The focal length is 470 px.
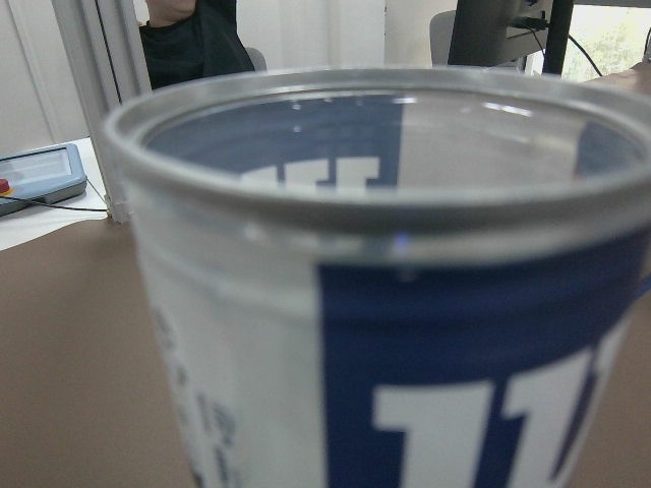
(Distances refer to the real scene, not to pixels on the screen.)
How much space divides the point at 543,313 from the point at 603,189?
0.175 feet

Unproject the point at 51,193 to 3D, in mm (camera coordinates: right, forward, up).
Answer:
(-450, 774, 86)

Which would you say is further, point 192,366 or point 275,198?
point 192,366

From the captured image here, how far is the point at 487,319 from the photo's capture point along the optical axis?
0.406 feet

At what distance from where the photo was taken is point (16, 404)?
0.29 m

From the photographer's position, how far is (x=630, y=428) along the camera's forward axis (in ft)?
0.87

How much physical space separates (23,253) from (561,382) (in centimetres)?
46.7

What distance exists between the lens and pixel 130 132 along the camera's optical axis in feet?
0.60

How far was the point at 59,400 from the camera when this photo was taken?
0.30 metres

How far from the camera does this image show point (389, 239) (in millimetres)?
116

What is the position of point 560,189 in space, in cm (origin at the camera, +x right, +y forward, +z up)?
(7.5, 15.0, 1.8)

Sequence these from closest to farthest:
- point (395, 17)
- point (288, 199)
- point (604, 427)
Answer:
point (288, 199) < point (604, 427) < point (395, 17)

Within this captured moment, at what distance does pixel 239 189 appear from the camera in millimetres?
120

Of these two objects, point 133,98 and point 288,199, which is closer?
point 288,199

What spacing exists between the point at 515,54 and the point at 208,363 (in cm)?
112.0

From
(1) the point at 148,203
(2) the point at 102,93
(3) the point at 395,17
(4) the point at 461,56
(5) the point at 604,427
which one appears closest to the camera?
(1) the point at 148,203

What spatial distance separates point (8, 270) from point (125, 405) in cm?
22.2

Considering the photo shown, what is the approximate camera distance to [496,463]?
0.14 m

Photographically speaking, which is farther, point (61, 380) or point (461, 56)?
point (461, 56)

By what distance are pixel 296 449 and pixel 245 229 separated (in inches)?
3.52

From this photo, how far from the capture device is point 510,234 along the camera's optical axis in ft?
0.43

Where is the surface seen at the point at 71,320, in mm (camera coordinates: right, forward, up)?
(-194, 361, -57)

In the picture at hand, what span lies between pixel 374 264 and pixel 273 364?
0.07 m
